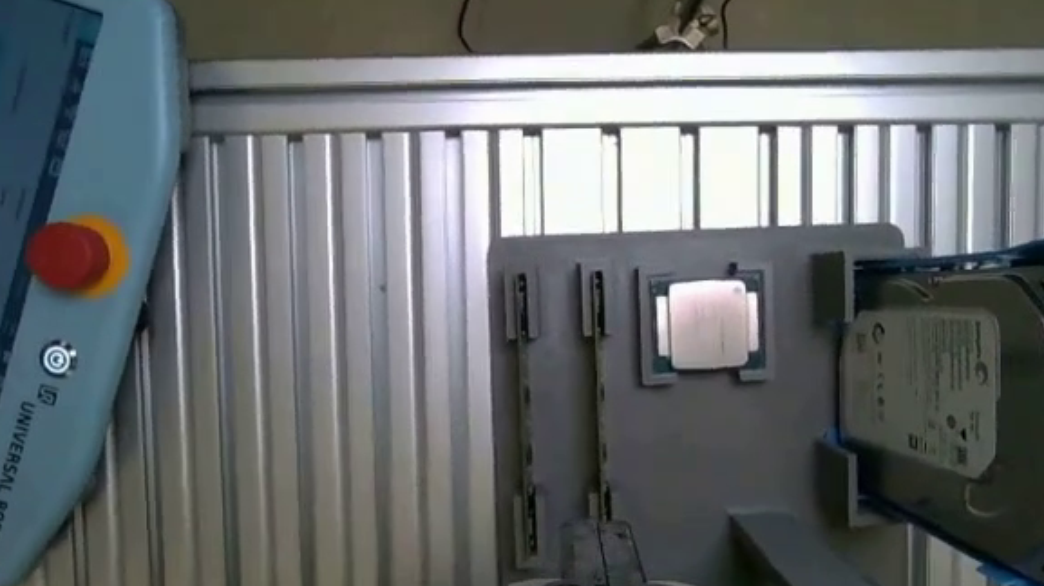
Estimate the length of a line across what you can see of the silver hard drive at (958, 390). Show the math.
True size ~ 10.2 cm
Endpoints: (952, 270), (967, 550)
Apparent size = sqrt((967 - 952)**2 + (550 - 270)**2) = 280 px
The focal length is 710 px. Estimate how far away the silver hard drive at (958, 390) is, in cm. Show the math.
Depth = focal length * true size / apparent size = 710 * 10.2 / 280 = 25.9 cm
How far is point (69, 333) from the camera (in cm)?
32.2
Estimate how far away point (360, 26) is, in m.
1.182
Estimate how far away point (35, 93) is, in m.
0.317
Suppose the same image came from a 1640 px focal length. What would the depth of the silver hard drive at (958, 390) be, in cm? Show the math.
Depth = focal length * true size / apparent size = 1640 * 10.2 / 280 = 59.7 cm
